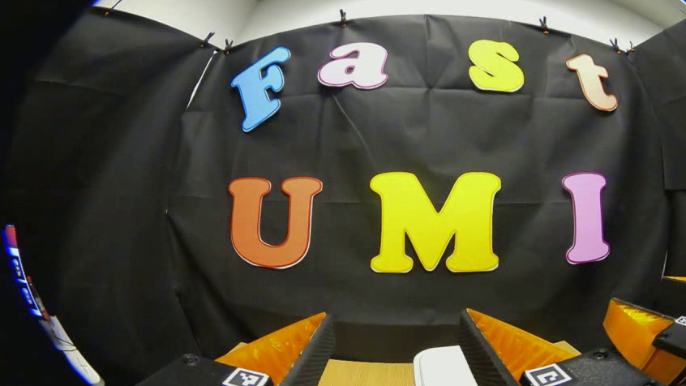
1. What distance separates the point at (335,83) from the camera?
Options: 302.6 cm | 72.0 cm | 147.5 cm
72.0 cm
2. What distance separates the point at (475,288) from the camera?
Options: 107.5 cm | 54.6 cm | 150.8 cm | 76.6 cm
54.6 cm
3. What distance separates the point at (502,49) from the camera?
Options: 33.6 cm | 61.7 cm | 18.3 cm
61.7 cm
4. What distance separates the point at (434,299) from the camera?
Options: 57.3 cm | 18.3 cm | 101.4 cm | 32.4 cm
57.3 cm
